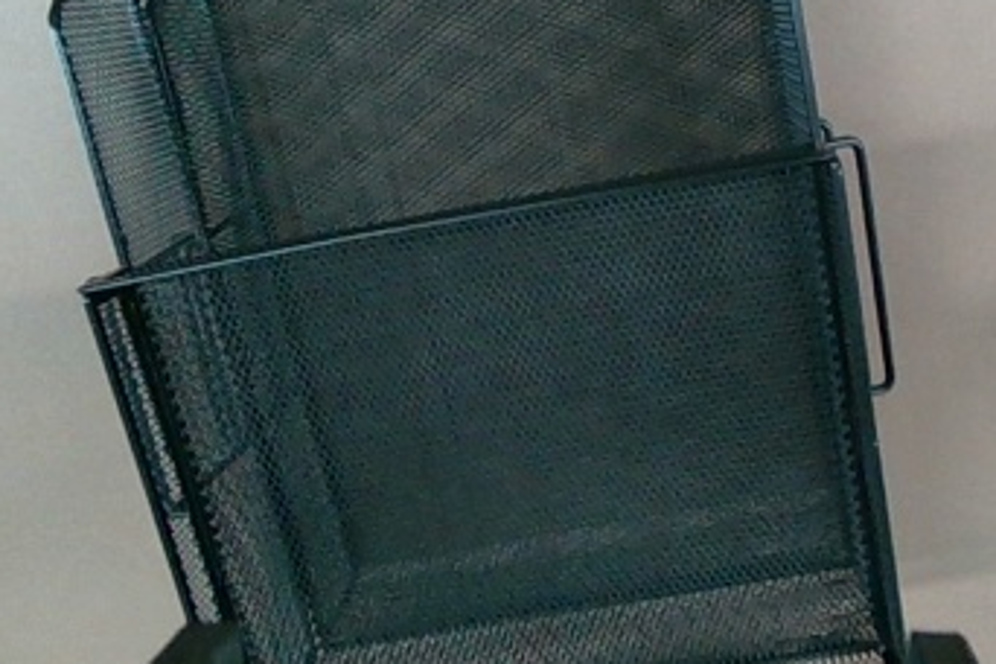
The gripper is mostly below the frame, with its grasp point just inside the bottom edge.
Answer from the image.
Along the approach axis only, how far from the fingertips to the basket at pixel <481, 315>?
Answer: 35.8 cm
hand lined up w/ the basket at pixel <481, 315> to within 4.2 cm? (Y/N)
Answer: N
